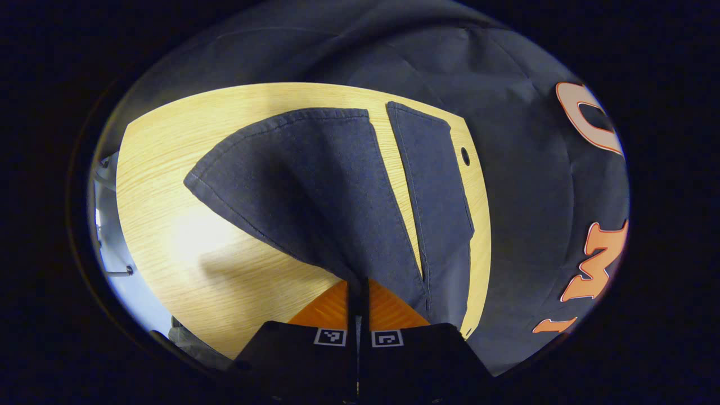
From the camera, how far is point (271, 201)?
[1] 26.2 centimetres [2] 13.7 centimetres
[2] 13.7 centimetres

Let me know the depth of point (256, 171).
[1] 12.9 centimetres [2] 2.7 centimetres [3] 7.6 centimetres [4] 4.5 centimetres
[1] 12.9 centimetres

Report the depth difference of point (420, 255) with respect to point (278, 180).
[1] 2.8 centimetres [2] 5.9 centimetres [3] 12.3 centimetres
[3] 12.3 centimetres

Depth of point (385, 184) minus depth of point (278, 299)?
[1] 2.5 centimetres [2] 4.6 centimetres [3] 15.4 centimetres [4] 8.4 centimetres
[4] 8.4 centimetres

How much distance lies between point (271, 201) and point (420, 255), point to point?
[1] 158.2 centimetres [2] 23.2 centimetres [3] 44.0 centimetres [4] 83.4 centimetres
[2] 23.2 centimetres

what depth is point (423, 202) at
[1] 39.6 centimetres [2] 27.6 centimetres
[2] 27.6 centimetres

